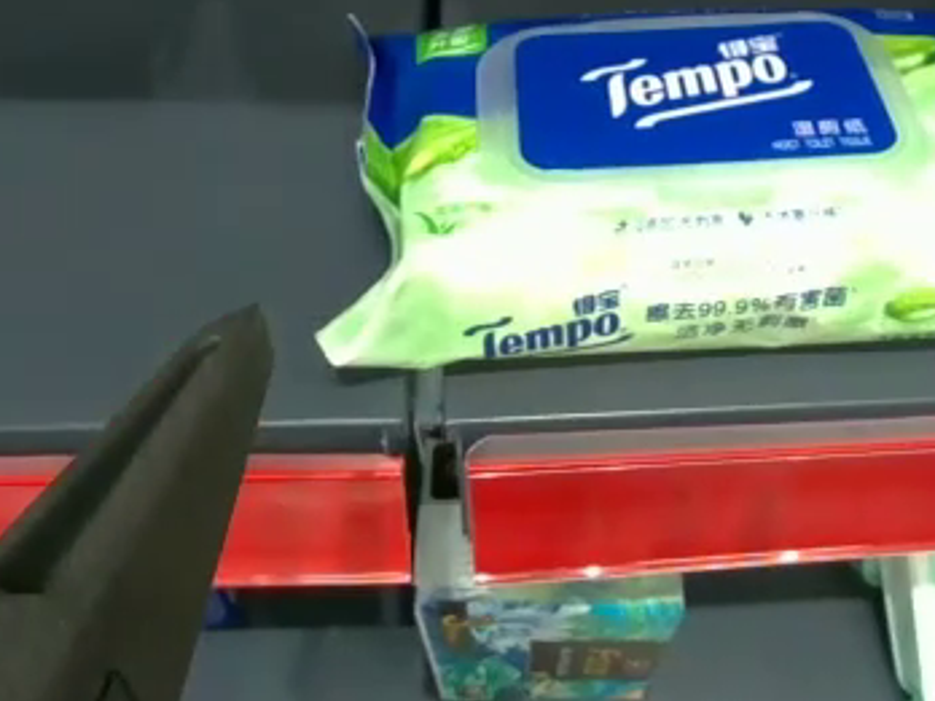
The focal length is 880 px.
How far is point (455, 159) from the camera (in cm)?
22.9
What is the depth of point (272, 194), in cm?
28.0
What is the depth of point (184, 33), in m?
0.321
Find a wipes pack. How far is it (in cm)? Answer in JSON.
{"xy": [662, 181], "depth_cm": 21.9}
